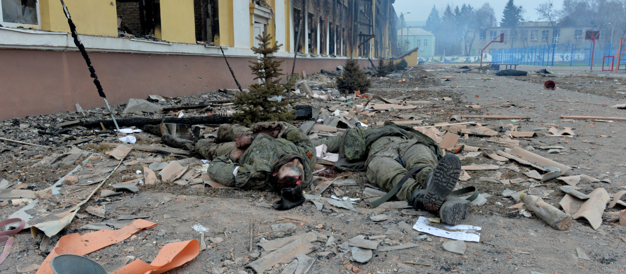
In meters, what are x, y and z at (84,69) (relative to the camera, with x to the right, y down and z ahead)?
(-4.19, -1.24, 6.89)

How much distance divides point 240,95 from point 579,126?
6.44 metres

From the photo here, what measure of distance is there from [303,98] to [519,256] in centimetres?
988

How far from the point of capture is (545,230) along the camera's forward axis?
2777mm

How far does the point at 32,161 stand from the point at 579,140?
25.5 ft

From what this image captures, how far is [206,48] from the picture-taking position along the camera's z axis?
11016mm

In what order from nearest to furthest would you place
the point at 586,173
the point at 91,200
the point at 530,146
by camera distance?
the point at 91,200, the point at 586,173, the point at 530,146

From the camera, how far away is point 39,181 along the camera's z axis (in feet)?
12.6

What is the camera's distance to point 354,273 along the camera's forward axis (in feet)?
7.28

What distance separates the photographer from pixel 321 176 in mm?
4414

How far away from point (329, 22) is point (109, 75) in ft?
68.1

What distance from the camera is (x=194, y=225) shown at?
292cm

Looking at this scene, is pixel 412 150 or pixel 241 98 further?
pixel 241 98

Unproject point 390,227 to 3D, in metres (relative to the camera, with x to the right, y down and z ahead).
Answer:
(0.59, 0.69, 2.87)

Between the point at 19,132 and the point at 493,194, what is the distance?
6.19m

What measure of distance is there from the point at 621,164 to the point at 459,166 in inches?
126

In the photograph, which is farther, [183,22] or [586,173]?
[183,22]

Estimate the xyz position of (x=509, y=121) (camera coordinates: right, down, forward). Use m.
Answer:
(4.15, -0.33, 7.91)

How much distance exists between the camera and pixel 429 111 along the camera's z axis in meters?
9.40

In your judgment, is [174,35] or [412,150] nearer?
[412,150]

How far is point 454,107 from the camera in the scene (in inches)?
399

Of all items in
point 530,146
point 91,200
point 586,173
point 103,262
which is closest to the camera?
point 103,262

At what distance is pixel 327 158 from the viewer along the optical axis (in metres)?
4.91
